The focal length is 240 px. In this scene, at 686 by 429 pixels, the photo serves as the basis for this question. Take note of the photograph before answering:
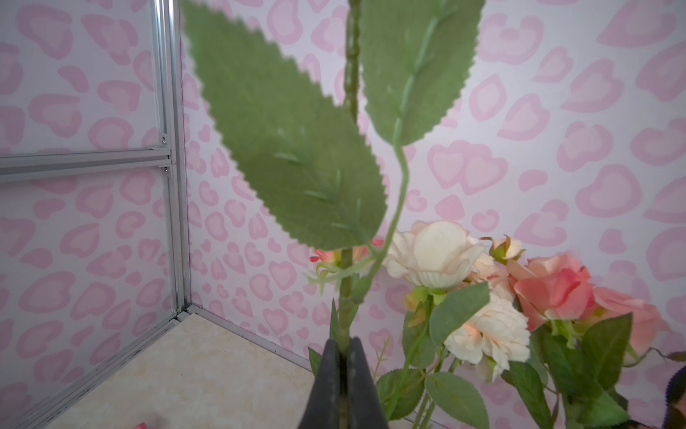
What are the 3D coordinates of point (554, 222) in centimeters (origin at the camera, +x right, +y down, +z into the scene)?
(33.4, 1.1, 37.6)

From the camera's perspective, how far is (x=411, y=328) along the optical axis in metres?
0.204

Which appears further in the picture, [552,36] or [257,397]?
[257,397]

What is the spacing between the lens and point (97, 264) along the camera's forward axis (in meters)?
0.485

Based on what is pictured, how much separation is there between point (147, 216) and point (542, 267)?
2.341 ft

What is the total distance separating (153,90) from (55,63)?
139 mm

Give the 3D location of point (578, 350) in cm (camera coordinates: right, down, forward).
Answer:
(20.4, 10.9, 20.6)

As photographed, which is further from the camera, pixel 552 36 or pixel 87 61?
pixel 87 61

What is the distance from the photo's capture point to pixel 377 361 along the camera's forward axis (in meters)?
0.542

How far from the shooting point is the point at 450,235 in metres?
0.190

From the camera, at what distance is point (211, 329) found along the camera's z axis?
2.021 feet

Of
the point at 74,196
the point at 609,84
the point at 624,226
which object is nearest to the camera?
the point at 609,84

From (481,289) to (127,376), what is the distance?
66.6 cm

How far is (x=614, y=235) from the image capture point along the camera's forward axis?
355mm

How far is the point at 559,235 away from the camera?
37.8cm

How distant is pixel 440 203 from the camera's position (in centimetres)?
42.2

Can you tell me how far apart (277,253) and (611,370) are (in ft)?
1.694

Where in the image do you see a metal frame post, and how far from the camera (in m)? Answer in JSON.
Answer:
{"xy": [174, 186], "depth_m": 0.563}
